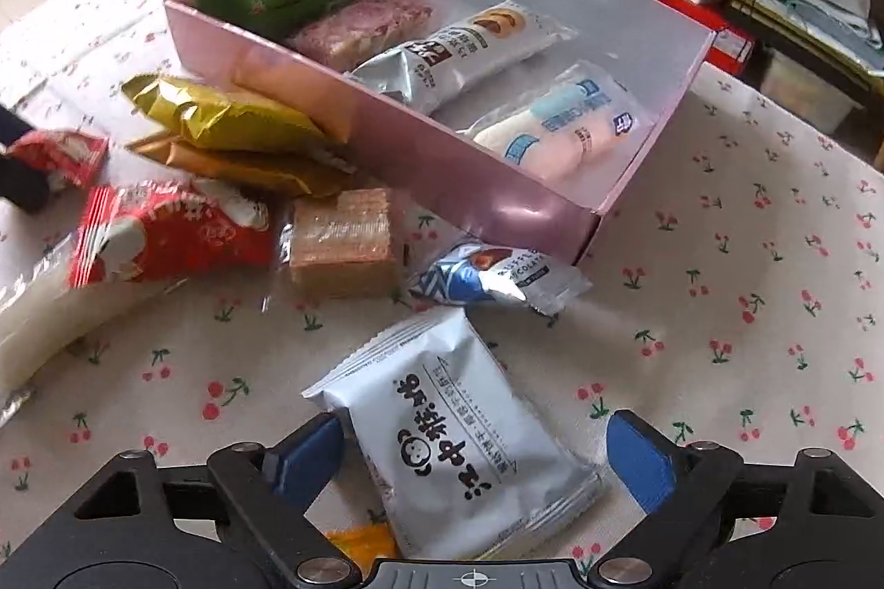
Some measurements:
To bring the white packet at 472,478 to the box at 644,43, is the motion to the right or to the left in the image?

right

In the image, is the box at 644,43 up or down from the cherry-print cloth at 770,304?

up

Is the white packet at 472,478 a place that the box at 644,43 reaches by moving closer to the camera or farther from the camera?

closer

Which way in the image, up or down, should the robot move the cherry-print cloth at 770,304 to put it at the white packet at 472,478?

down

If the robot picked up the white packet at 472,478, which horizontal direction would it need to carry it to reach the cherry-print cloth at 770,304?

right

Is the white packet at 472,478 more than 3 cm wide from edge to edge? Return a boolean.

true

